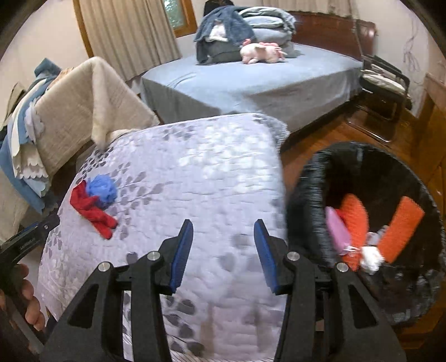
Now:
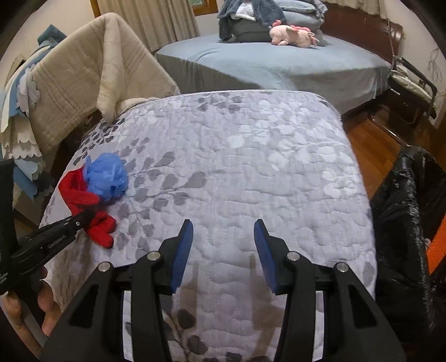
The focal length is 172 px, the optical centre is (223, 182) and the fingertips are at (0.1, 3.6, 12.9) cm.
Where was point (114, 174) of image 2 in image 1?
[110, 187]
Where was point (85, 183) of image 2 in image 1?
[88, 195]
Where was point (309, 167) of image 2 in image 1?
[227, 174]
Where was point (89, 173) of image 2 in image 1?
[90, 188]
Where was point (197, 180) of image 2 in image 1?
[157, 189]
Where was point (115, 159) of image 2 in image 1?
[108, 179]
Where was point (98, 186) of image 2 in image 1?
[99, 196]
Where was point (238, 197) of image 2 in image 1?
[179, 198]
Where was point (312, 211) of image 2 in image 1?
[224, 203]
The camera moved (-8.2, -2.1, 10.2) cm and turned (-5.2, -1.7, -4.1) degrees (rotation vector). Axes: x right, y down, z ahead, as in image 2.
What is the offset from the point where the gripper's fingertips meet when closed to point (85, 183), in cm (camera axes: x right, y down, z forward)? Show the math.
Match in image 1: (88, 195)
Lens distortion: large, but it has little effect on this depth
Corrected for the turn = (88, 195) rotated by (5.2, 1.7, 4.1) degrees = (96, 170)
Disparity in y = 170 - 183 = -13 px
Pixels from centre = 170 - 182 = -12 px
Depth = (focal length * move down - pixels from centre * move ahead) / disparity = (172 * (-2.1) - (-12) * 10.2) / (-13) = (-361.2 - (-122.4)) / (-13) = -238.8 / (-13) = 18.4 cm
Right of the camera ≈ -19.4 cm
Down from the camera ≈ 0.1 cm
Offset = (right, down, depth) - fingertips = (-19.4, 0.1, 18.4) - (0.1, 3.6, 12.9) = (-19.5, -3.5, 5.5) cm
Between the fingers? no
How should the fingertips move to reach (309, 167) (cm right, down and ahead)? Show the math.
Match in image 1: (227, 174)
Lens distortion: too large to triangulate
Depth by eye ≈ 18.3 cm
Right of the camera ≈ 10.0 cm
Down from the camera ≈ -1.8 cm
Offset = (right, down, depth) - fingertips = (10.0, -1.8, 18.3) - (0.1, 3.6, 12.9) = (9.9, -5.4, 5.4) cm
Between the fingers? no
